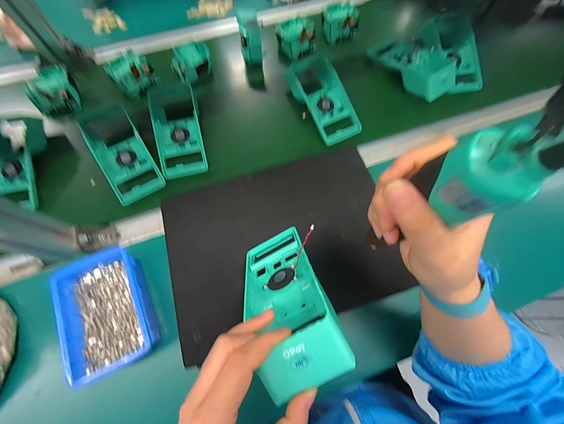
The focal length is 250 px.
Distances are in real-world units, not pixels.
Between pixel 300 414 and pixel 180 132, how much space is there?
0.450 meters

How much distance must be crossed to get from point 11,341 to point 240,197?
0.367m

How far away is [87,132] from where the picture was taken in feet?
1.415

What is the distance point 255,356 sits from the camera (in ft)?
0.592

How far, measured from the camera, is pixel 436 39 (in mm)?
520

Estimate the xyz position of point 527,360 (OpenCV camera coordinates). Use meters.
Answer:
(0.241, 0.146, 0.241)

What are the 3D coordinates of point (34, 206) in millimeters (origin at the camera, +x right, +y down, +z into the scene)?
(-415, -10, 410)

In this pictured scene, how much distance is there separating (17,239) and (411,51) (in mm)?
763

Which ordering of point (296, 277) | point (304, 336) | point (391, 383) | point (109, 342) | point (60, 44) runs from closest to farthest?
point (304, 336)
point (296, 277)
point (109, 342)
point (391, 383)
point (60, 44)

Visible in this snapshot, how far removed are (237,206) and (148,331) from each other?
8.02 inches

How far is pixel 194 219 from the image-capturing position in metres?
0.381

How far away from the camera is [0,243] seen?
0.913 feet

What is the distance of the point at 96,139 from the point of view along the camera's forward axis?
0.445 metres

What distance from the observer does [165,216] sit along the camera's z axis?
38.7cm

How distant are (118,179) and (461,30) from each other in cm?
75.8

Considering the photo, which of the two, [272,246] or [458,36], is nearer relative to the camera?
[272,246]

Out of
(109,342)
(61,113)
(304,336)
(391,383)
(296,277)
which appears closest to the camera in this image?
(304,336)

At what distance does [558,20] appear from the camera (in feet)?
2.393

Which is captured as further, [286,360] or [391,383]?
[391,383]

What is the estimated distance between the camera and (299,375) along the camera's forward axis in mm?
199

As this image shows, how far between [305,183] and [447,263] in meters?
0.266

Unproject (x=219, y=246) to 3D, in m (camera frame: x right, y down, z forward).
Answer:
(-0.093, 0.052, 0.363)

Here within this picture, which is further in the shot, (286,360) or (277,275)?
(277,275)
